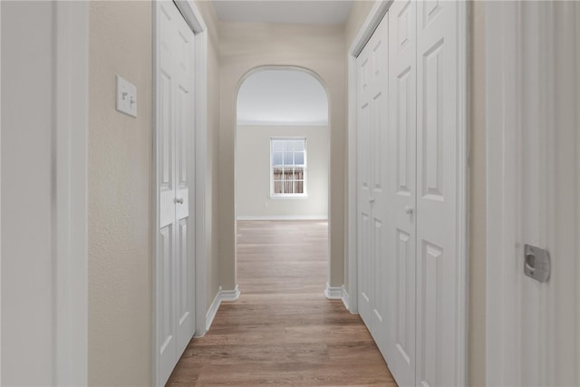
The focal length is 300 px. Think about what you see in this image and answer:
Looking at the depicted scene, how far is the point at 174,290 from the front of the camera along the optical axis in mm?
1639

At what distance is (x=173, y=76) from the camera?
1611mm

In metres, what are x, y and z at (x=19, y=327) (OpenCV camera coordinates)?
(-0.51, 0.25, 0.56)

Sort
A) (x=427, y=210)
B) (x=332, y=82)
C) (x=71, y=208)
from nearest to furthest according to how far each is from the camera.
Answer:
(x=71, y=208)
(x=427, y=210)
(x=332, y=82)

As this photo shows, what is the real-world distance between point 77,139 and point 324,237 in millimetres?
5213

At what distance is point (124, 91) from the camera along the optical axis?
106 cm

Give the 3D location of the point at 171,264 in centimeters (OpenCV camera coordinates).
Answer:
(-64, 38, 160)

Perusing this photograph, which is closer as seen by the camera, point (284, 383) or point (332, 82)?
point (284, 383)

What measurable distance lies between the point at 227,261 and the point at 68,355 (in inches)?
79.0

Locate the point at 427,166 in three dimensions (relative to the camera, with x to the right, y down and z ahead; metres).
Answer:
(0.58, -0.11, 1.26)

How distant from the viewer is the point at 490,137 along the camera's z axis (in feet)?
1.84

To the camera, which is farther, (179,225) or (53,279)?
(179,225)

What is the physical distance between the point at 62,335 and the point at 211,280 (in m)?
1.76

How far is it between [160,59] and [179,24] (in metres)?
0.46

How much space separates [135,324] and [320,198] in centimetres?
759

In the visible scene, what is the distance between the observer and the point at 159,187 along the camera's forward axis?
4.42 ft

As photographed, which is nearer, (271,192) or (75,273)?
(75,273)

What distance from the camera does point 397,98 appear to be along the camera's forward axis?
157cm

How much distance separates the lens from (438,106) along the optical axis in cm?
116

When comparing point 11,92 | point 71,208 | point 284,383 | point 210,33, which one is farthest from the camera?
point 210,33

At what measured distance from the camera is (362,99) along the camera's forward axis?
2195mm

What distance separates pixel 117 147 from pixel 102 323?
577 millimetres

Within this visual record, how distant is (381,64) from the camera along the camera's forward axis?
182 centimetres
